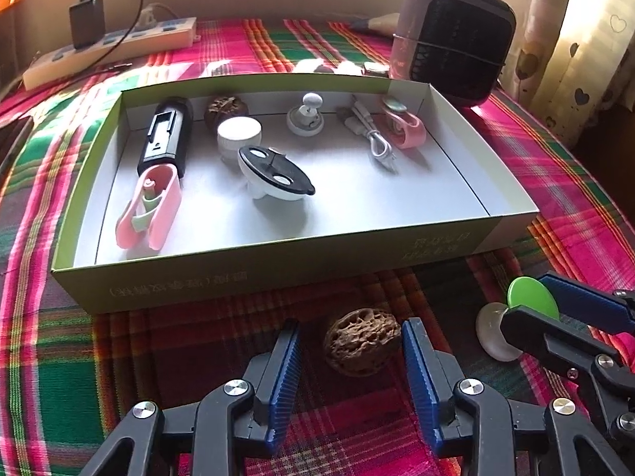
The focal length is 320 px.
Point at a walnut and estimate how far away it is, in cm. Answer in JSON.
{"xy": [362, 343], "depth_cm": 10.7}
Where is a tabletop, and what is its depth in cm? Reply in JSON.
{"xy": [353, 462], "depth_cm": 10.0}
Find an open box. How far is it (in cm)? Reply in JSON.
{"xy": [271, 267], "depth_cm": 11.8}
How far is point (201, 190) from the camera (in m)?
0.16
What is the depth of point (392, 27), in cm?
40.3
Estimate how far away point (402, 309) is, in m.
0.15
